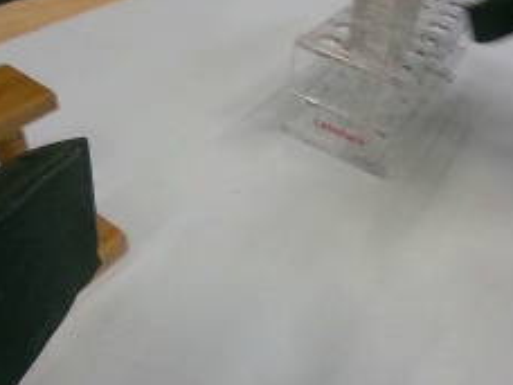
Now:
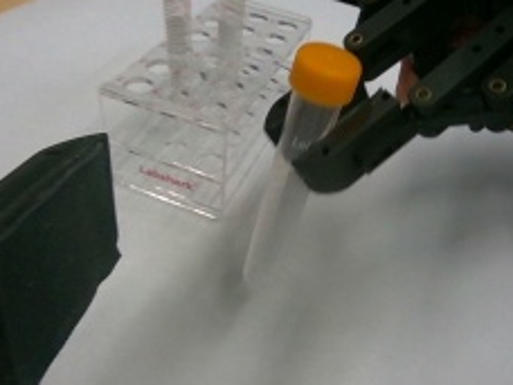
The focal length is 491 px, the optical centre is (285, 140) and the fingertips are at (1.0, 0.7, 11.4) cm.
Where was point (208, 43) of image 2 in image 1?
[388, 13]
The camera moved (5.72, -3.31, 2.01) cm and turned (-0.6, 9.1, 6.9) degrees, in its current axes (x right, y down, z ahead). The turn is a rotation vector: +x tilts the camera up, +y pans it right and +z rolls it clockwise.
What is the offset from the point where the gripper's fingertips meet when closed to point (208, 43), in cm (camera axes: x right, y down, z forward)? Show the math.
Same point in image 1: (388, 13)
Lens distortion: small
Without the rotation = (388, 13) rotated by (0.6, -9.1, -6.9) degrees = (293, 3)
Disparity in x = 293 - 208 = 85 px
Pixels from centre = 293 - 285 = 8 px
Depth = (focal length * move right - pixels from centre * move ahead) / disparity = (491 * 5.72 - 8 * 2.01) / 85 = (2808.52 - 16.08) / 85 = 2792.44 / 85 = 32.9 cm
Right of the camera = (x - centre x) * depth / focal length = (208 - 285) * 32.9 / 491 = -5.2 cm
Down from the camera = (y - centre y) * depth / focal length = (43 - 140) * 32.9 / 491 = -6.5 cm
Offset = (right, down, depth) - fingertips = (-5.2, -6.5, 32.9) - (1.0, 0.7, 11.4) = (-6.2, -7.2, 21.5) cm
Between the fingers? no
